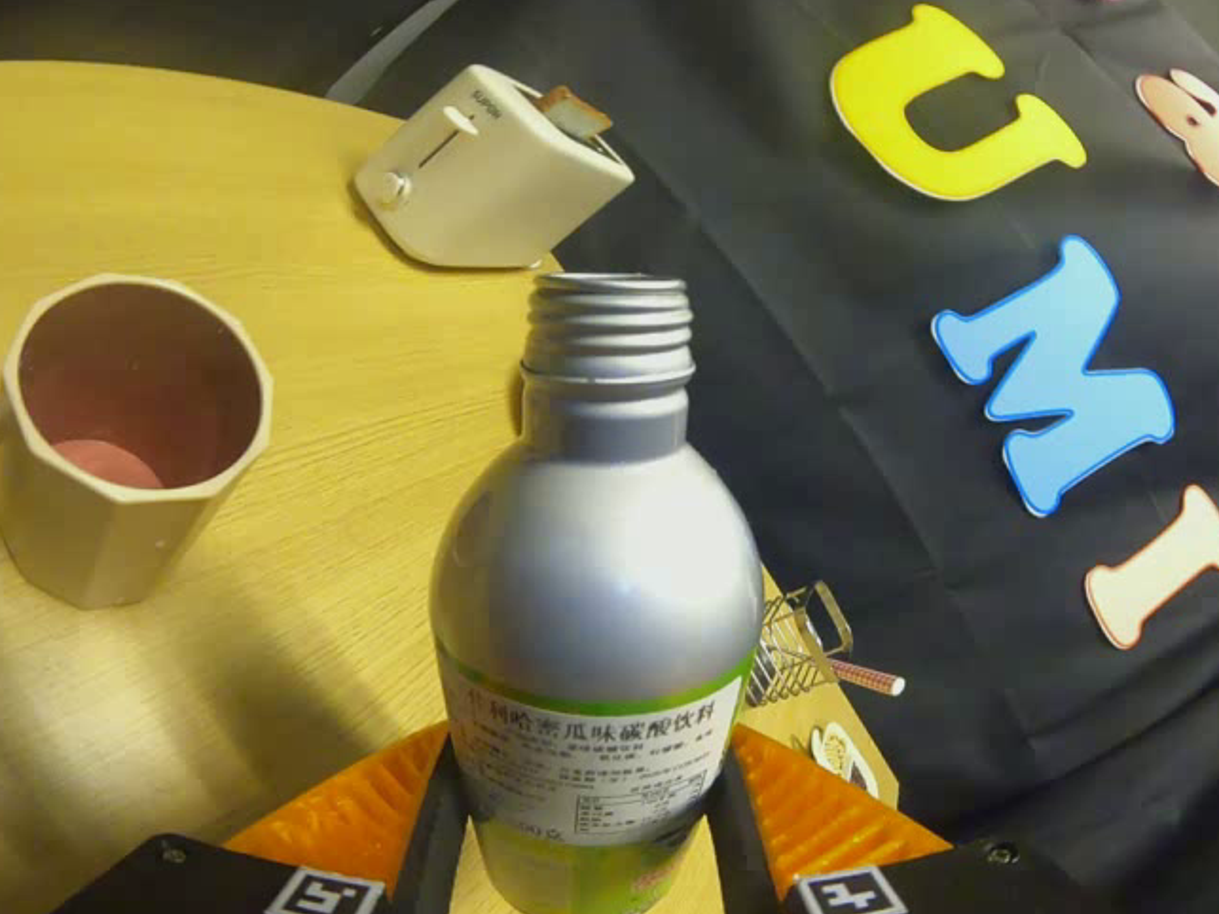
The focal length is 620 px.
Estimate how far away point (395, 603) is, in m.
0.279
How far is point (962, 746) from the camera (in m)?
0.730
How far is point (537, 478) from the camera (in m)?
0.094
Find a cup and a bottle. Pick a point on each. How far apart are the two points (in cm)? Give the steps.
Cup: at (120, 420), depth: about 19.3 cm
Bottle: at (601, 577), depth: about 8.7 cm
Gap across the image: about 19.5 cm
Depth gap = 19.3 - 8.7 = 10.6 cm
Distance = sqrt(gap across the image^2 + depth gap^2) = sqrt(19.5^2 + 10.6^2) = 22.2 cm
